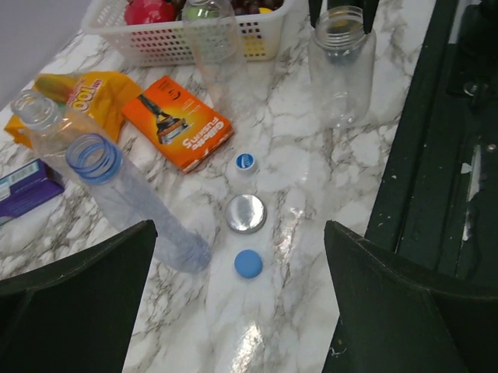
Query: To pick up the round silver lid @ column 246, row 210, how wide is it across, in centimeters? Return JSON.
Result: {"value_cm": 5.3}
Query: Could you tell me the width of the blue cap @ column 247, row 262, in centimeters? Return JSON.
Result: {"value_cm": 3.2}
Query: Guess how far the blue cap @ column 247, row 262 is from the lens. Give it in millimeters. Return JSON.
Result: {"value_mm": 360}
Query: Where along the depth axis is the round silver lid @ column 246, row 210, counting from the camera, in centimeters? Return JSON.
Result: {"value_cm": 39.5}
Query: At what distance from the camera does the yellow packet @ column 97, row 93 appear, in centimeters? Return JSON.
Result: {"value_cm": 46.7}
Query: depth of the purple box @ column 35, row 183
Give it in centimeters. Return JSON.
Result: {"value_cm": 43.7}
